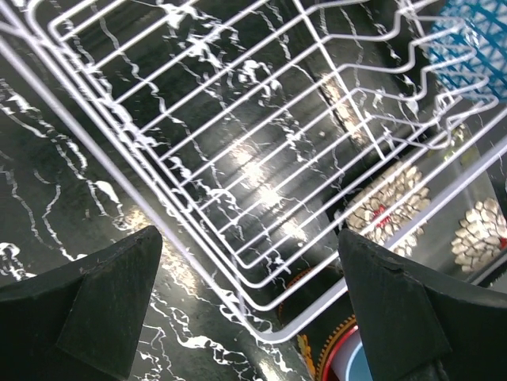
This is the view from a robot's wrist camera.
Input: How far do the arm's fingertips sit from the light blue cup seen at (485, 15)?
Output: 312 mm
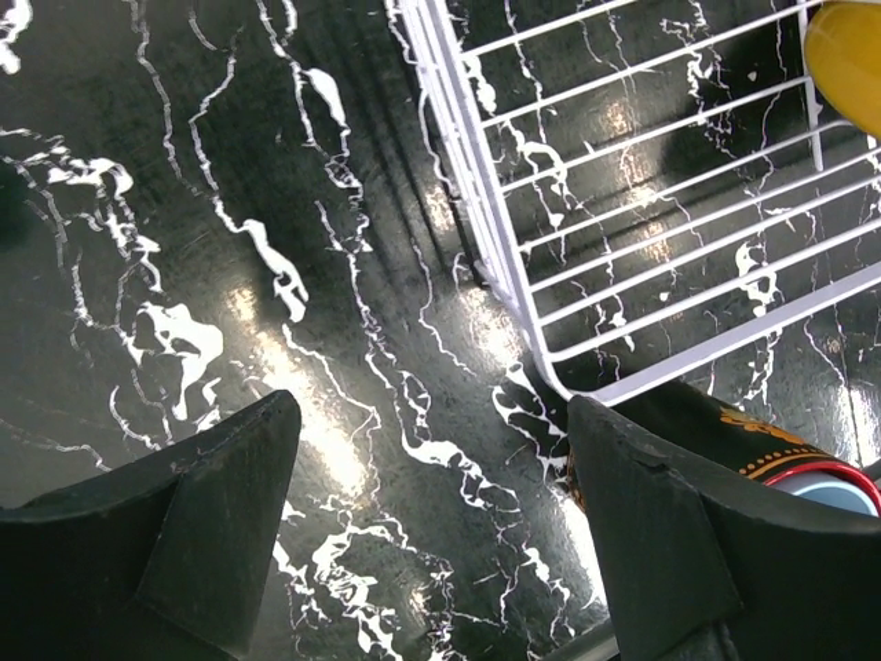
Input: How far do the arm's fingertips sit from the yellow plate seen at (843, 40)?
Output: 251 mm
